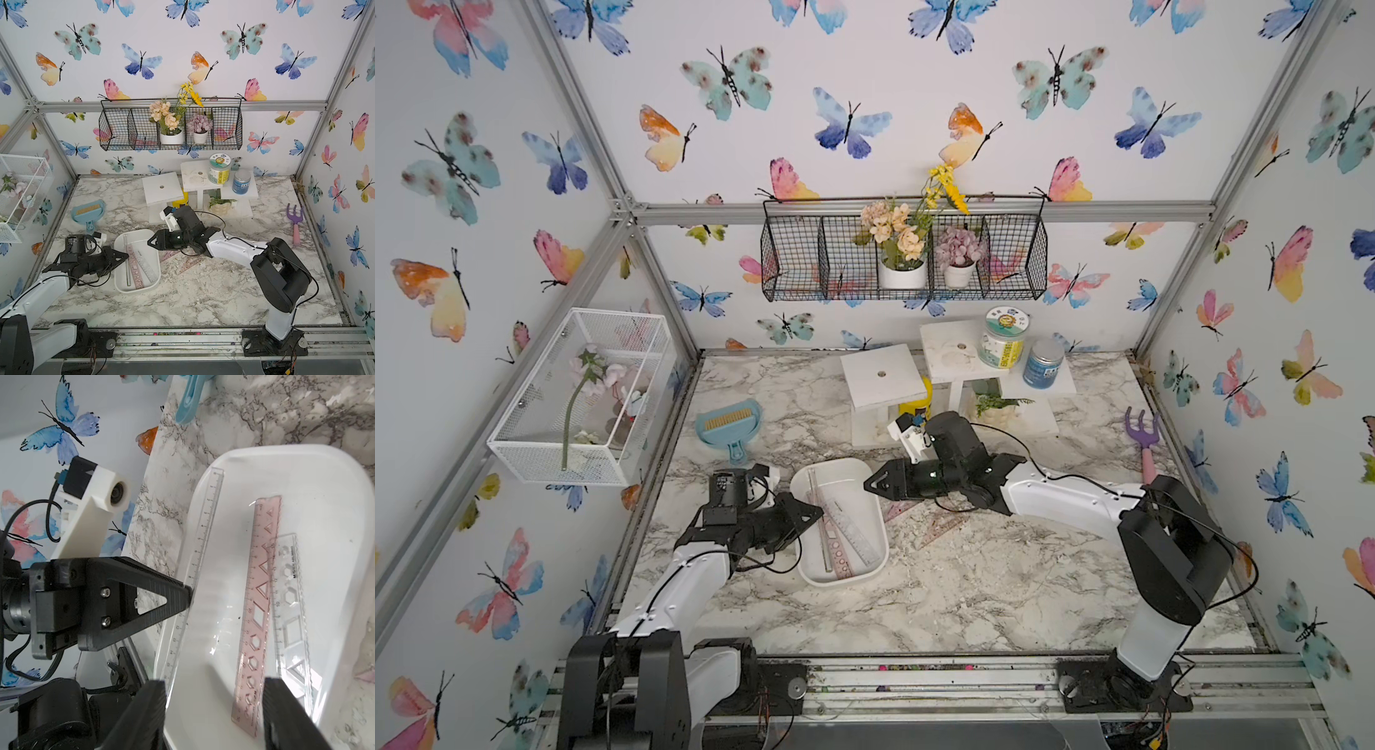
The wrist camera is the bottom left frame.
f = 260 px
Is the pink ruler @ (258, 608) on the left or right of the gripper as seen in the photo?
right
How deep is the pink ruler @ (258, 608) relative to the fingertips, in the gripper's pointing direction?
134 millimetres
